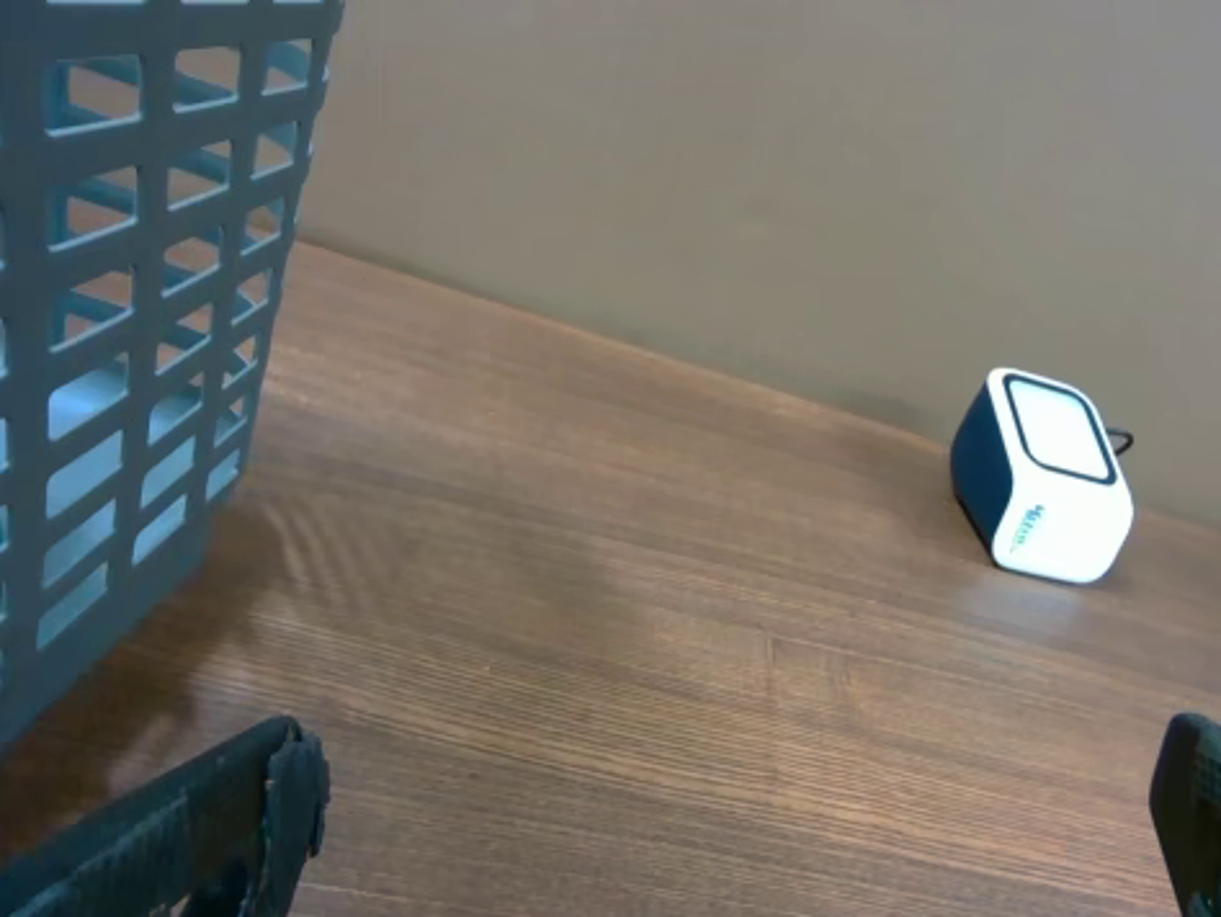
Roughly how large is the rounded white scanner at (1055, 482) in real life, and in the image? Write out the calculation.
Actual size: about 12.3 cm
Endpoints: (952, 448), (1133, 508)
Size in pixels = sqrt((1133 - 952)^2 + (508 - 448)^2) = 191 px
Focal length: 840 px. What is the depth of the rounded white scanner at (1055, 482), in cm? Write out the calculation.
Depth = focal length * actual size / size in pixels = 840 * 12.3 / 191 = 54.1 cm
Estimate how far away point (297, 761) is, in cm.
9.2
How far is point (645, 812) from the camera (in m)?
0.29
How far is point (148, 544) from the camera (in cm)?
27.1
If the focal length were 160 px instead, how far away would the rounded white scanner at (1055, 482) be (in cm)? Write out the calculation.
Depth = focal length * actual size / size in pixels = 160 * 12.3 / 191 = 10.3 cm
